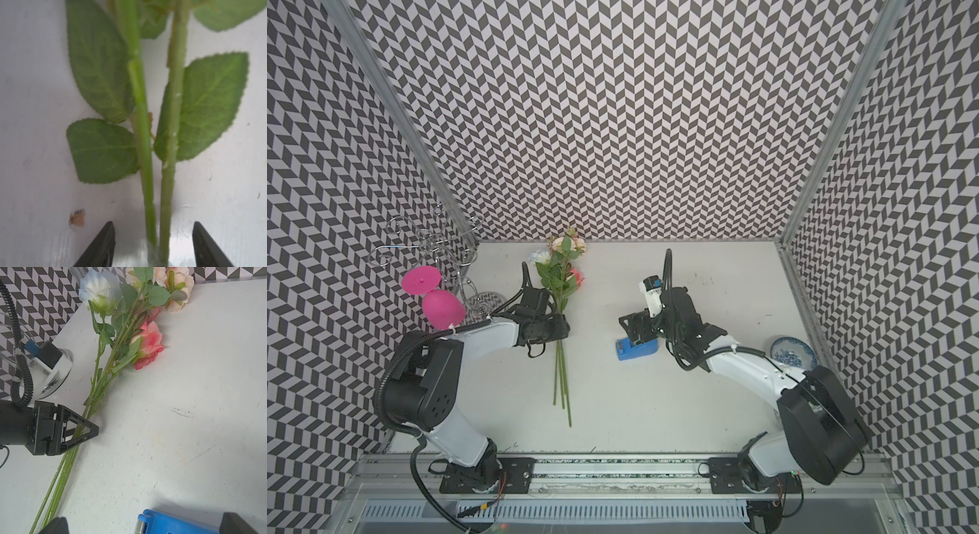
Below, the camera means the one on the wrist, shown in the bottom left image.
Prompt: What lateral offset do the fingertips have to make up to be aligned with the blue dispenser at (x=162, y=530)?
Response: 4.0 cm right

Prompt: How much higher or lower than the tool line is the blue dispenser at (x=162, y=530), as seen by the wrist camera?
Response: 12.0 cm down

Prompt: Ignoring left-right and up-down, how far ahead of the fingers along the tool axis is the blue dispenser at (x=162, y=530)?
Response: 7.7 cm

